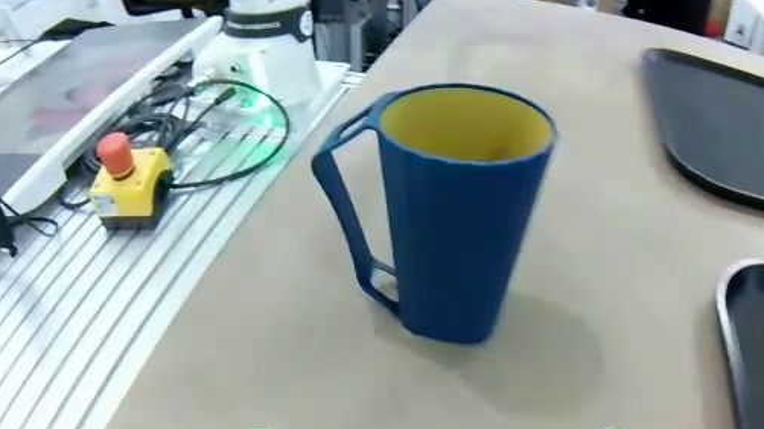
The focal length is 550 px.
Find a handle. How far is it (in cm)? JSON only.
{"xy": [366, 120], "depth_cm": 23.5}
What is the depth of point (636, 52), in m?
0.658
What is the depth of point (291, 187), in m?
0.392
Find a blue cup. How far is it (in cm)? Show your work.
Location: (451, 140)
Endpoints: (313, 164), (524, 233)
Size in the image = √((524 − 313)² + (233 − 164)²) = 222 px
Physical size ≈ 10.4 cm
Distance = focal length × physical size / size in the image = 550 × 10.4 / 222 = 25.8 cm
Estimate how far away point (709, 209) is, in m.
0.401
